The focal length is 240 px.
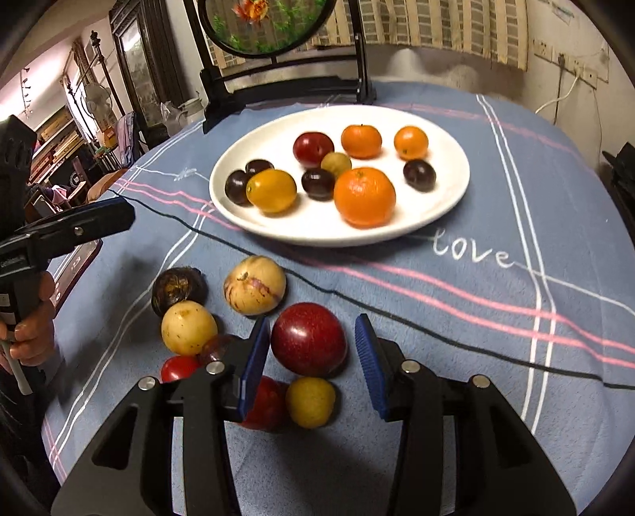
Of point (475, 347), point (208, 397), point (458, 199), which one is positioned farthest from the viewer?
point (458, 199)

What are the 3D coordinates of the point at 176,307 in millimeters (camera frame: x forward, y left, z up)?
(133, 86, -30)

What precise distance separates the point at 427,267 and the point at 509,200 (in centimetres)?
12.3

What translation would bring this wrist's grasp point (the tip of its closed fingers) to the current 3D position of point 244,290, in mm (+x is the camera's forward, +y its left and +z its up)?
(11, 43, 18)

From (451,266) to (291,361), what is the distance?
0.121 m

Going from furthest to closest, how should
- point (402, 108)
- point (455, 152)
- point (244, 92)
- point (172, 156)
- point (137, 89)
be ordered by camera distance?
1. point (137, 89)
2. point (244, 92)
3. point (172, 156)
4. point (402, 108)
5. point (455, 152)

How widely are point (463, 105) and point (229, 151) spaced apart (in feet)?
1.276

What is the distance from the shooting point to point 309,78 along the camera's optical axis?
366 millimetres

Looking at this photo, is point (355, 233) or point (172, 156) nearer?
point (355, 233)

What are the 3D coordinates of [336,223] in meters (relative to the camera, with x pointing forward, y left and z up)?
(0.189, -0.017, 0.028)

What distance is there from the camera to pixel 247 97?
0.433 meters

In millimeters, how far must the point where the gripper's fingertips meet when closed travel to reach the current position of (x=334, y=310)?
21

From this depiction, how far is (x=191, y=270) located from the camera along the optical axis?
0.177 metres

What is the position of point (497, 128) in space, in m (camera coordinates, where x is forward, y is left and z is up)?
(0.242, -0.266, 0.191)

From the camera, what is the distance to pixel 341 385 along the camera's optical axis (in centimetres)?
11.9

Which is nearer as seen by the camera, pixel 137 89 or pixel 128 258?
pixel 128 258

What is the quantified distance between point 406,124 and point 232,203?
0.222 meters

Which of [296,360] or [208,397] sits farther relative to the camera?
[296,360]

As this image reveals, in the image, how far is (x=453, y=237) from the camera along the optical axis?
0.161 meters

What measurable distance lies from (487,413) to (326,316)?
8.5 centimetres

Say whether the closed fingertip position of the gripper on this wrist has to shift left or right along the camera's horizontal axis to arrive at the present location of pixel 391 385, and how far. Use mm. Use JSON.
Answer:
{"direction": "right", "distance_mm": 24}

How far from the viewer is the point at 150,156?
40.9 cm

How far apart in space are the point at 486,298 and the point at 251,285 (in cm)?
15.0

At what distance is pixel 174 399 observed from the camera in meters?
0.062

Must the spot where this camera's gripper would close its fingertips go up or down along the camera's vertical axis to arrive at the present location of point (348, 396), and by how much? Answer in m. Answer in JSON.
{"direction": "down", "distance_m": 0.037}

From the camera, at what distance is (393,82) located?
43.5 centimetres

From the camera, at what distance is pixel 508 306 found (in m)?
0.119
